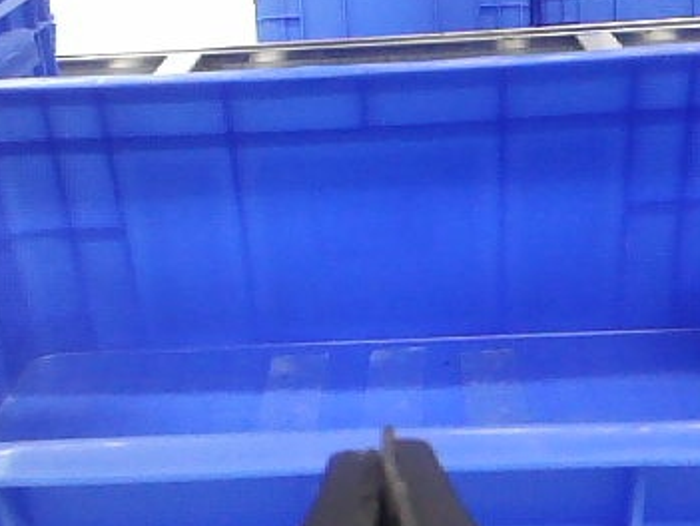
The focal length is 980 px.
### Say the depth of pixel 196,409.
around 0.508 metres

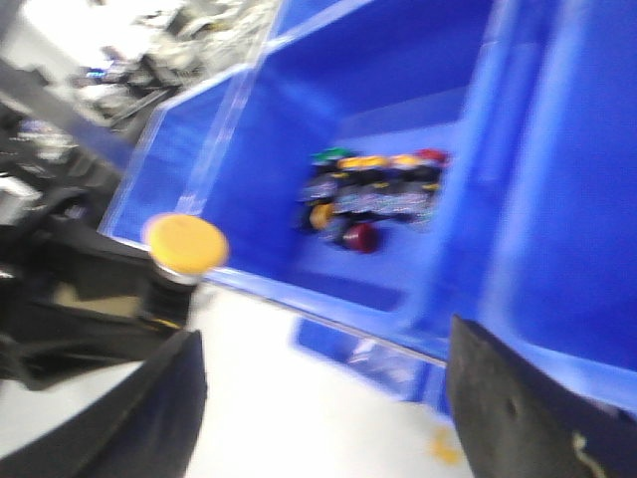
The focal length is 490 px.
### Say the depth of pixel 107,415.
around 0.078 metres

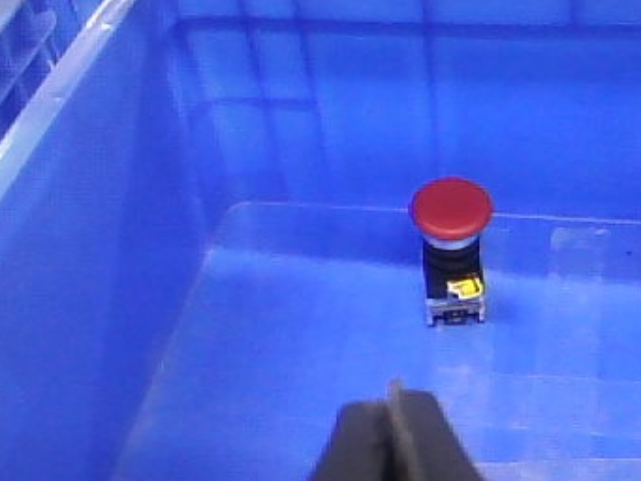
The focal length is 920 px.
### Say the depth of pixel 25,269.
around 0.363 metres

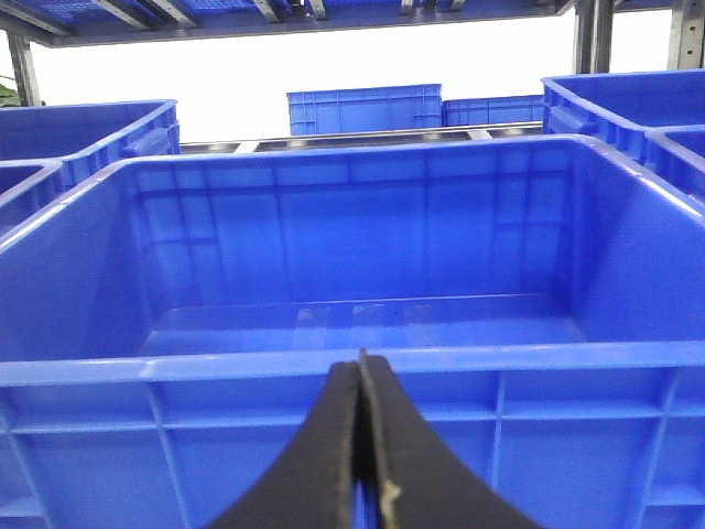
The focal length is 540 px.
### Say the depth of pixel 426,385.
around 0.213 metres

